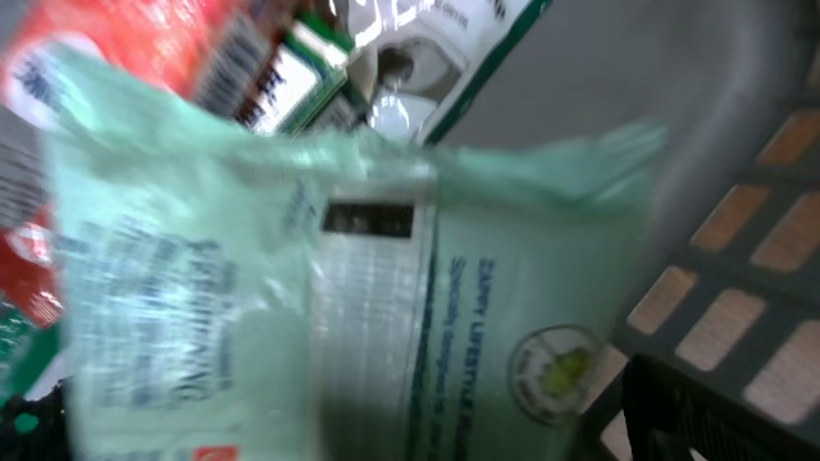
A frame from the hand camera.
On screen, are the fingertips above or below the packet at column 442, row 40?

below

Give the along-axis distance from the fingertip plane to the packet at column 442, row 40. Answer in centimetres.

8.0

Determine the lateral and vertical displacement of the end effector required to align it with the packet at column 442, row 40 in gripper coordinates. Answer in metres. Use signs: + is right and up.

0.011, 0.069

